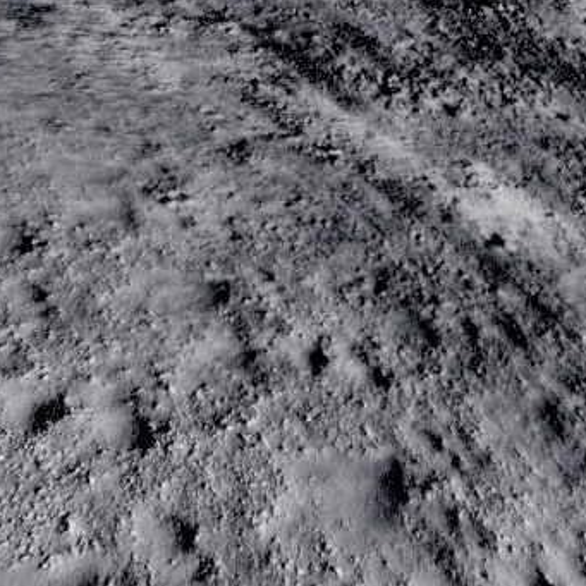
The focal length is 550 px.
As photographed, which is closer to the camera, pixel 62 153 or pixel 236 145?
pixel 62 153

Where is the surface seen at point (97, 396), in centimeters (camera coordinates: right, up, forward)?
(-227, -119, 603)

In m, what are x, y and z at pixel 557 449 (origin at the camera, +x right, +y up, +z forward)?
(4.02, -2.46, 8.73)

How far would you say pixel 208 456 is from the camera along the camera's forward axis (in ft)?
19.3

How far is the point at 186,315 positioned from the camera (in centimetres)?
809

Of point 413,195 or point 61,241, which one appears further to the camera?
point 413,195

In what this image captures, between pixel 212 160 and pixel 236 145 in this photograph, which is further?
pixel 236 145

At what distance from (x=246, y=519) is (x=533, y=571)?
3464 millimetres

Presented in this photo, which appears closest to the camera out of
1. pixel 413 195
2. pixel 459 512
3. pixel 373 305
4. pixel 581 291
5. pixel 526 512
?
pixel 459 512

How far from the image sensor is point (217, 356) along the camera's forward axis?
7508 millimetres

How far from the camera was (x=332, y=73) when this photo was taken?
26.8 m

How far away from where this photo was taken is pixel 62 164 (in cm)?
1090

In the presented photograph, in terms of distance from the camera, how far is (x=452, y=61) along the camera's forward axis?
34.9 m

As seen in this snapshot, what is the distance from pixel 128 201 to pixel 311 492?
6.92m

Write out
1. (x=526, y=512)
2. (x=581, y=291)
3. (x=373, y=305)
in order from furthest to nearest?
(x=581, y=291) → (x=373, y=305) → (x=526, y=512)

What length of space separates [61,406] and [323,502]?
10.2 feet

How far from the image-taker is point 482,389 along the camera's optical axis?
9.46 metres

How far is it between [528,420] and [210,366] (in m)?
5.33

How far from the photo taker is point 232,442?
20.4 feet

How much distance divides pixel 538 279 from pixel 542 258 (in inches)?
68.6

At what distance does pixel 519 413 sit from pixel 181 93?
13.7 metres

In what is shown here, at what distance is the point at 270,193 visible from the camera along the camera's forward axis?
13.5 metres

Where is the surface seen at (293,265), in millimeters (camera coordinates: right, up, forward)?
(-54, 459, 10813)
